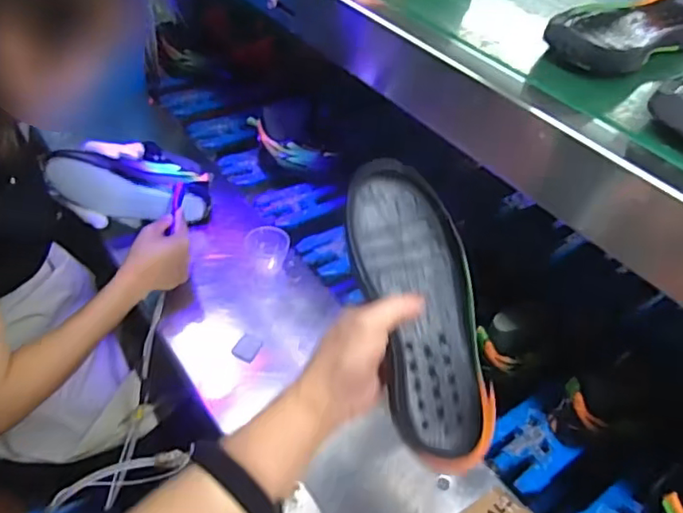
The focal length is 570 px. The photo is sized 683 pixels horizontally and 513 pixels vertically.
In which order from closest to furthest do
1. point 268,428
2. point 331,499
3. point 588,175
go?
point 268,428
point 331,499
point 588,175

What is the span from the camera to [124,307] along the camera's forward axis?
2.460ft

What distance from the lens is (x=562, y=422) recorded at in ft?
2.419

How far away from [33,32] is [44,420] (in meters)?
0.515

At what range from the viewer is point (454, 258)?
504mm

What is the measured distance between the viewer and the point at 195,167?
1000 millimetres

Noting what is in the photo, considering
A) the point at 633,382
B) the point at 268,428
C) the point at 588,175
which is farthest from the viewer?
the point at 588,175

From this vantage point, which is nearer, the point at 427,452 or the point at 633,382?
the point at 427,452

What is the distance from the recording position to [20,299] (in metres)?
0.794

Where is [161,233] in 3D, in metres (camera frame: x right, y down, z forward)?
(-0.245, -0.031, 0.784)

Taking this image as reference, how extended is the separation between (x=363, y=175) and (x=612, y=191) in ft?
1.905

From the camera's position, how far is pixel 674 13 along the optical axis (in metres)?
0.674

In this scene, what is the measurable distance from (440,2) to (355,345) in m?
0.562

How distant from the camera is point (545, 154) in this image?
100.1 centimetres

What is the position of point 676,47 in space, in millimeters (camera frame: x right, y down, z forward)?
(367, -229, 631)

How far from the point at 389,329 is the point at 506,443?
14.76 inches

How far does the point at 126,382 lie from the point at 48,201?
28.1 centimetres

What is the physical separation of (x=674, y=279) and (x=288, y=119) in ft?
2.297

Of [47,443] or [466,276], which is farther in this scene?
[47,443]

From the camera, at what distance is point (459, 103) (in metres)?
1.082

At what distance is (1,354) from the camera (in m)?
0.635

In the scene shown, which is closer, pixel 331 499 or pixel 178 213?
pixel 331 499

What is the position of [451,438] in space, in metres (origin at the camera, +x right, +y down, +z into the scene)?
(0.093, 0.153, 0.483)
